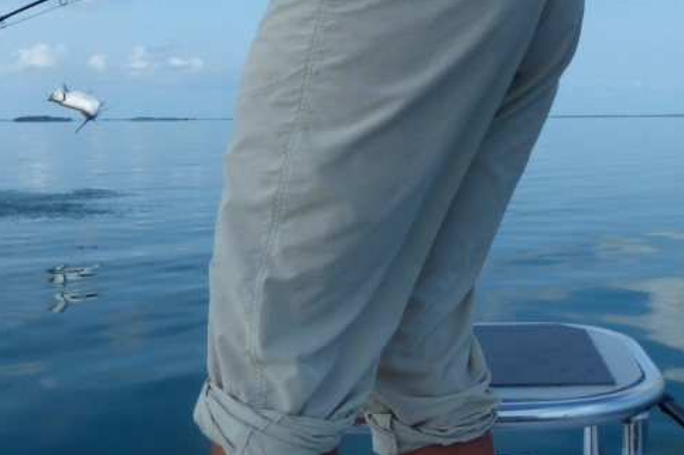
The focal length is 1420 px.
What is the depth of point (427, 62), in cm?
183.8
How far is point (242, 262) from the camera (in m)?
1.84
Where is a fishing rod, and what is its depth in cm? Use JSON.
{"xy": [21, 9], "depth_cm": 366.3}
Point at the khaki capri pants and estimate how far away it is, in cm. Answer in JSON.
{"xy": [373, 194], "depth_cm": 183.7}
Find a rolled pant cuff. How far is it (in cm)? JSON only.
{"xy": [264, 433], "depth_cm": 183.9}
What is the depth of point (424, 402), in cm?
210.3
